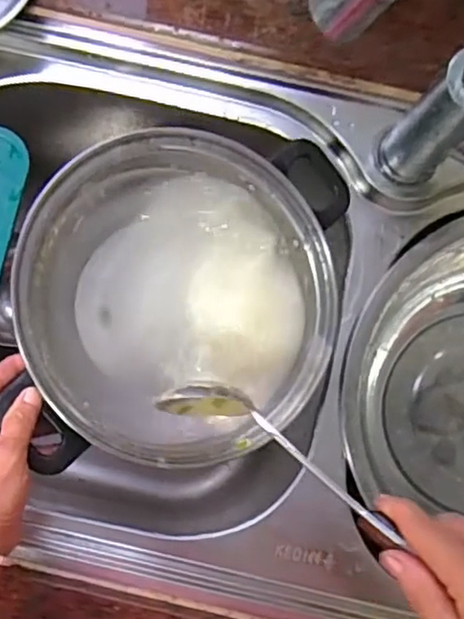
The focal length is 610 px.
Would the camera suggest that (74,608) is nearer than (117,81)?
Yes

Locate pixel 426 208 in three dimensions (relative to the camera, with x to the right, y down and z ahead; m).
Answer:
(0.152, -0.077, 0.531)

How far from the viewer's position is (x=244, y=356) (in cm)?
49.2

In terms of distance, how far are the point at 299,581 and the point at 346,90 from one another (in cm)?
38.1

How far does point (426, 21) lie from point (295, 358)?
0.26m

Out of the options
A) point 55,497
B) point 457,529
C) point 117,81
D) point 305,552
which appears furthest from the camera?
point 55,497

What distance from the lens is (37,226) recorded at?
0.41 m

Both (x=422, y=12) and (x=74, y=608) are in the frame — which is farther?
(x=422, y=12)

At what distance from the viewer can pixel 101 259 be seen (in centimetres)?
47.8

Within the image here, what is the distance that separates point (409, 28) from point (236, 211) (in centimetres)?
17.8

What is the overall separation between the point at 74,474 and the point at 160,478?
3.65 inches

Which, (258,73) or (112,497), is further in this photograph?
(112,497)

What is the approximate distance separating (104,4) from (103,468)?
1.411 ft

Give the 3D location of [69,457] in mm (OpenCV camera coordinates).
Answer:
(-111, 102, 398)

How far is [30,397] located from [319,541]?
0.809 ft

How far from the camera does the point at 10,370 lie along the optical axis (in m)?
0.40

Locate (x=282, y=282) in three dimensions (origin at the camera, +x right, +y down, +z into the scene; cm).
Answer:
(3.8, -1.9, 50.4)

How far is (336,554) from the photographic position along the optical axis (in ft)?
1.51

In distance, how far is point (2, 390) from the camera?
0.39 metres

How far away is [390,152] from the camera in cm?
50.7

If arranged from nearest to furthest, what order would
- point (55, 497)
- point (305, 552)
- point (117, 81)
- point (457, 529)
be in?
1. point (457, 529)
2. point (305, 552)
3. point (117, 81)
4. point (55, 497)

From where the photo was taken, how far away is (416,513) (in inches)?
13.00

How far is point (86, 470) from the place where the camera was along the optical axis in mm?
630
